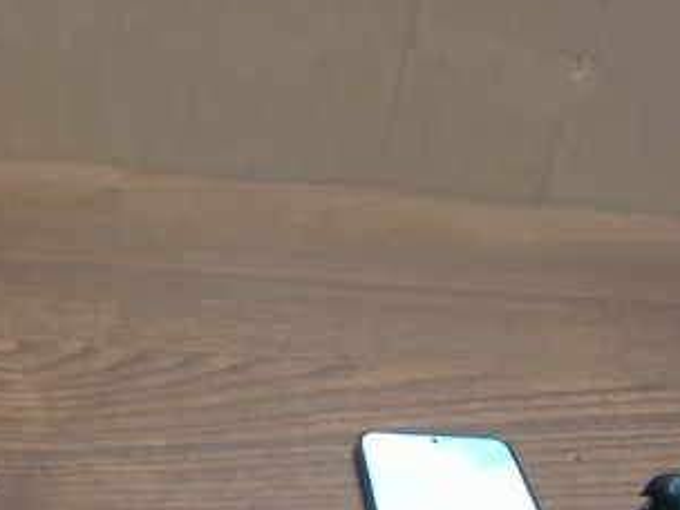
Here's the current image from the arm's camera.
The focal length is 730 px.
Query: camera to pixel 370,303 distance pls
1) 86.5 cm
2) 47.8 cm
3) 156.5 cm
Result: 2) 47.8 cm
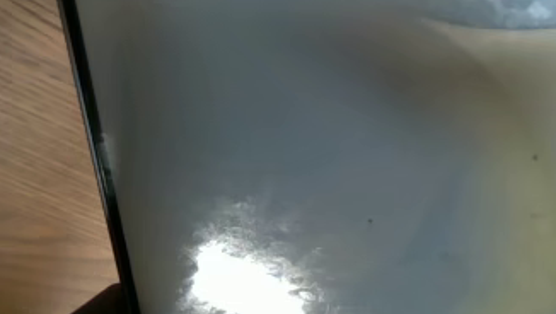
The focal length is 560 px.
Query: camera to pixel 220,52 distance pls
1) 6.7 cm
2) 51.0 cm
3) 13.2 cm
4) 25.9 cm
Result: 1) 6.7 cm
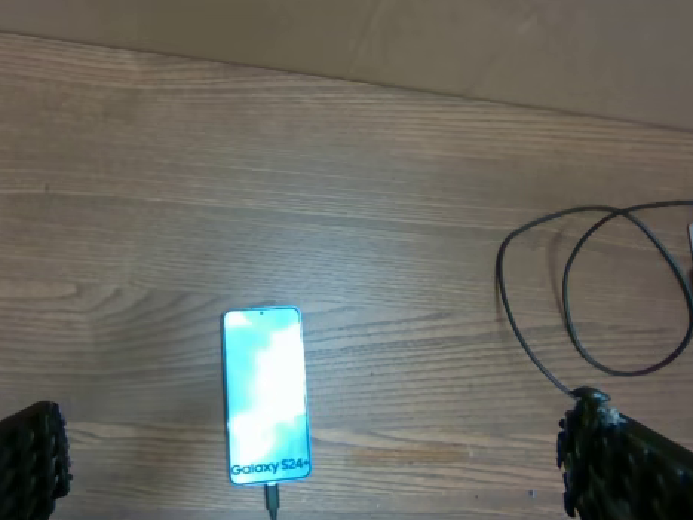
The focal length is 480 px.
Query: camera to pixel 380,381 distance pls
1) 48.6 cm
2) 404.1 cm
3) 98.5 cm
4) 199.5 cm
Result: 1) 48.6 cm
